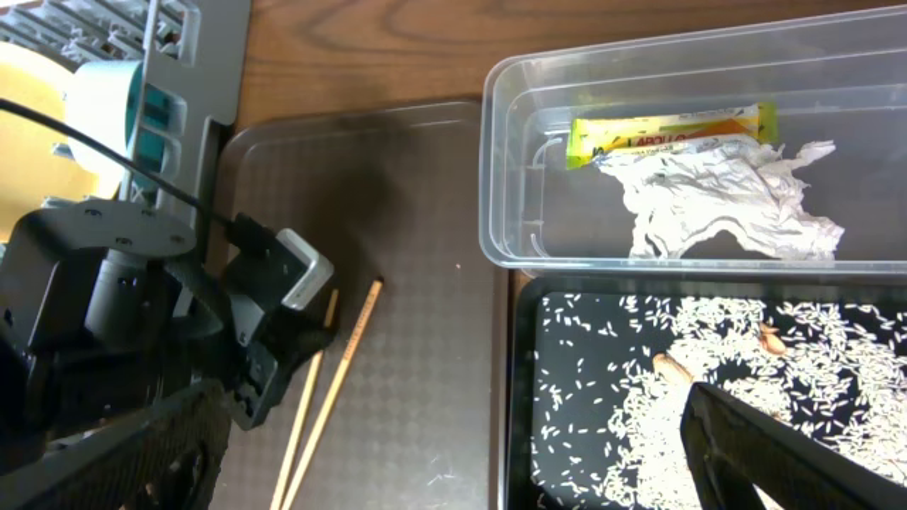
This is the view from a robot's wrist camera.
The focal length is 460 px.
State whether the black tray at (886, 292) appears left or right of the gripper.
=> Right, that's it.
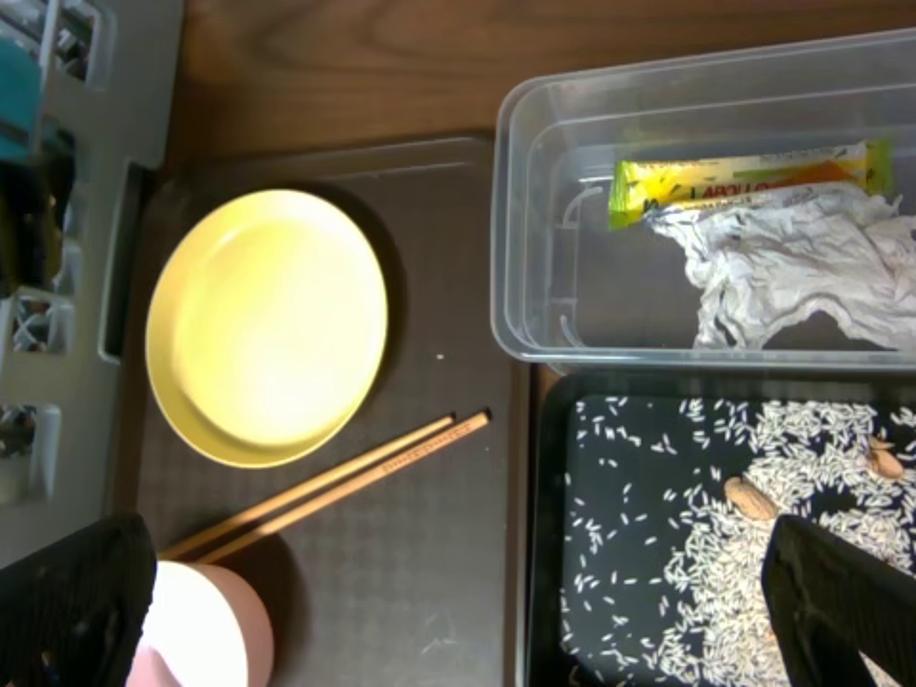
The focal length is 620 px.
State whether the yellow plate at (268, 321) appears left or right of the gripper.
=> Left, that's it.
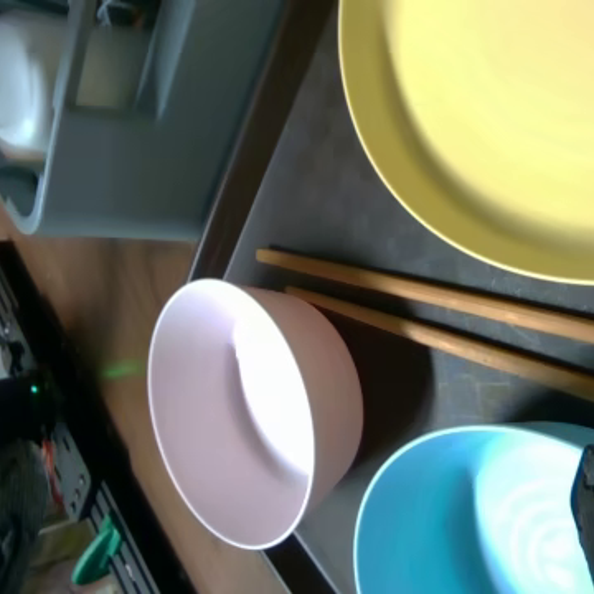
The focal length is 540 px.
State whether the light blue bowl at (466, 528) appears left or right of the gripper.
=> Right, that's it.
